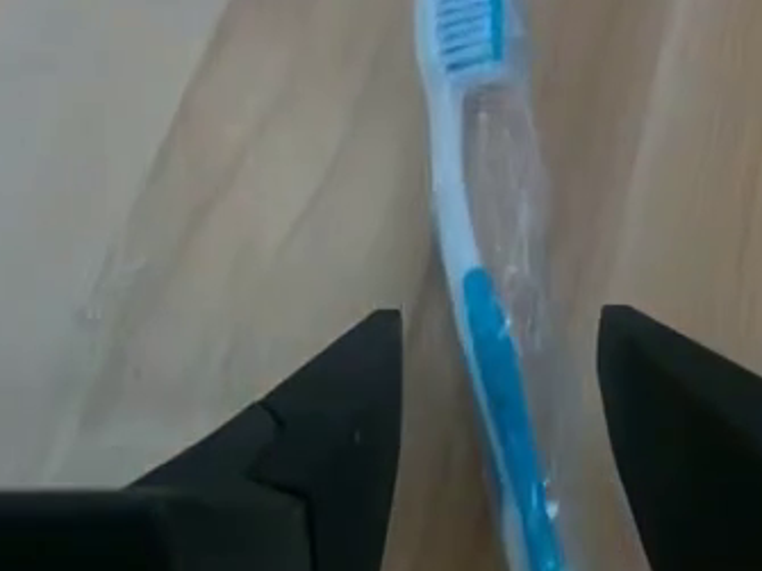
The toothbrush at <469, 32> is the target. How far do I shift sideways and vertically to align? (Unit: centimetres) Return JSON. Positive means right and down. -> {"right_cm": -0.5, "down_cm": -3.8}
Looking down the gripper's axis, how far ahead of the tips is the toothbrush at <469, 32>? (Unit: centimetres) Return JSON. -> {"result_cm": 5.2}
